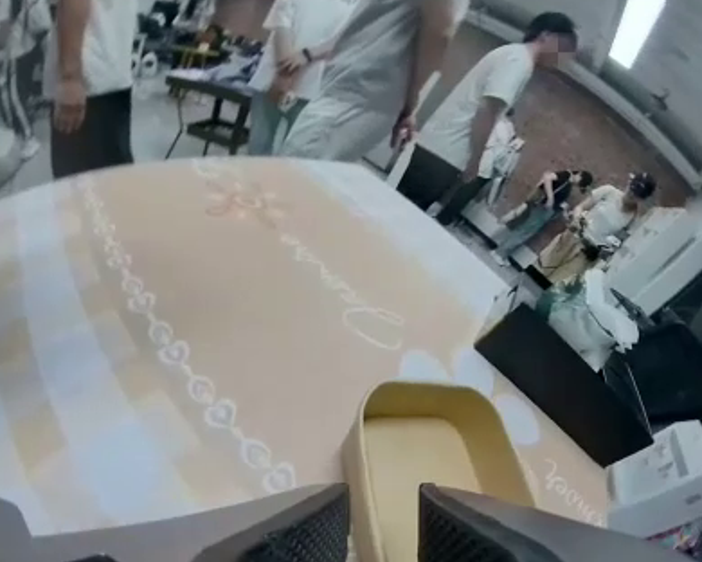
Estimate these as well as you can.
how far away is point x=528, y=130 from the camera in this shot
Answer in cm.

Around 398.2 cm.

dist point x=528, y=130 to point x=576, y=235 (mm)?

approx 3161 mm

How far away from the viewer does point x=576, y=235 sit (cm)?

Maybe 192.0 cm.

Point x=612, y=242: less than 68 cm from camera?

no

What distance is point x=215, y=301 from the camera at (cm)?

About 21.8 cm.

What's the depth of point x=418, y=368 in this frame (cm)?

It's about 25.4 cm away.

